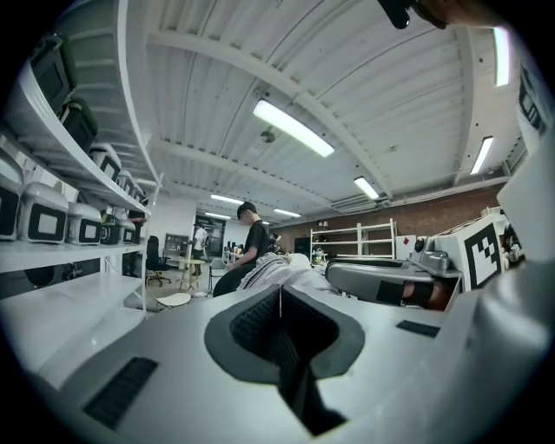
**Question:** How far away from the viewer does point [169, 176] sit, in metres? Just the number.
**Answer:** 3.183

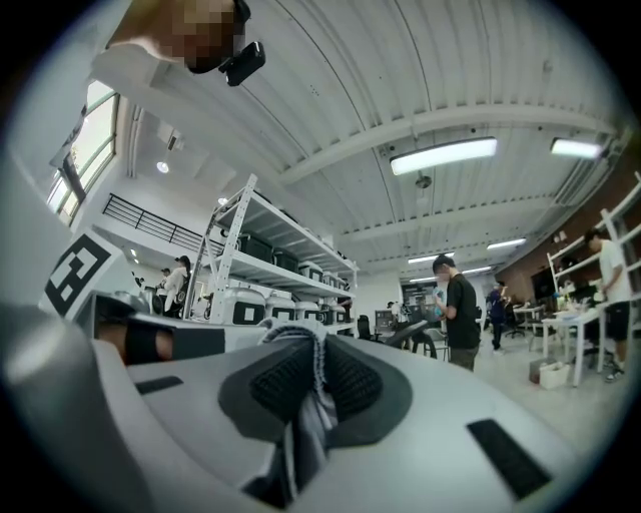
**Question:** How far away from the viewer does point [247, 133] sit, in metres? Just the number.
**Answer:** 1.338

